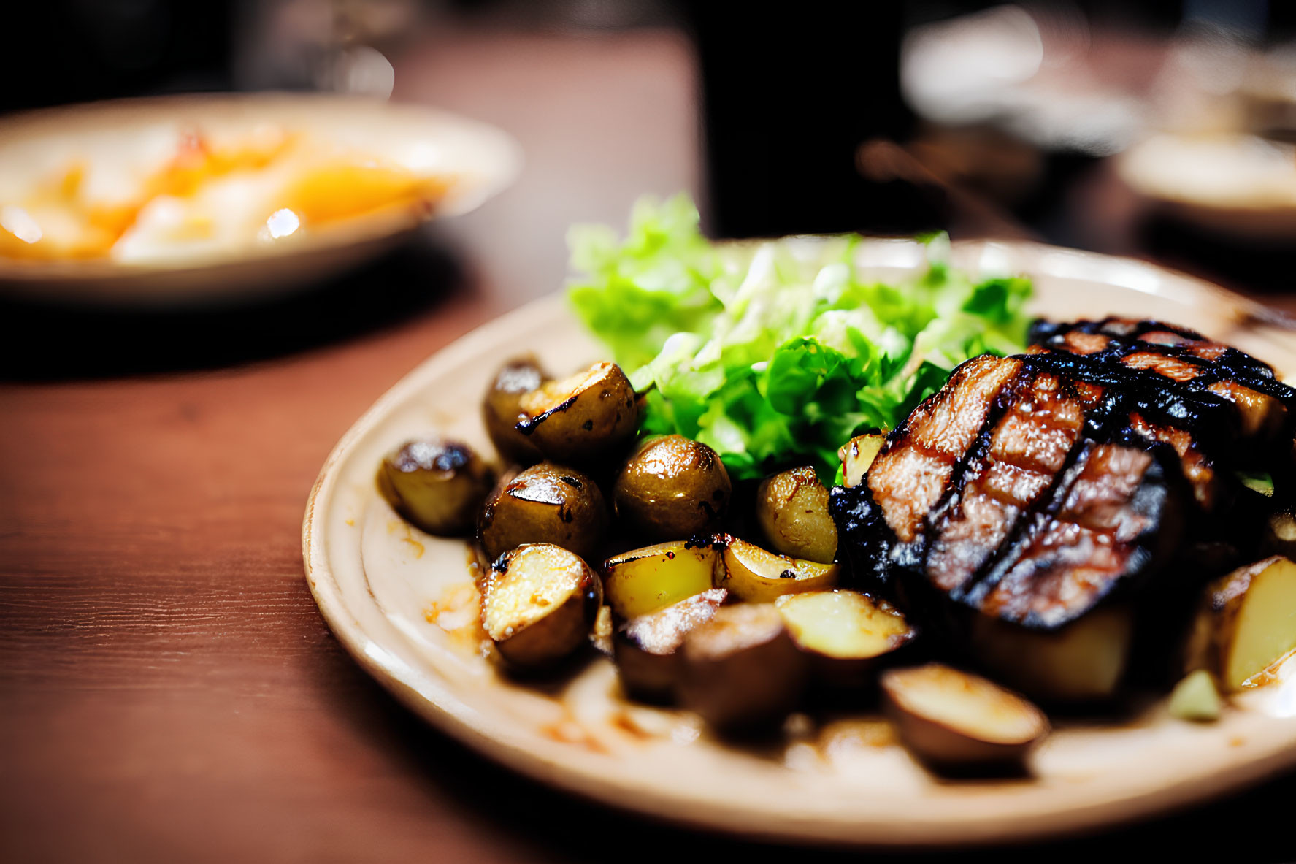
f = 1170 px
longest side of the cut potato with golden flesh at (961, 718) = 39 mm
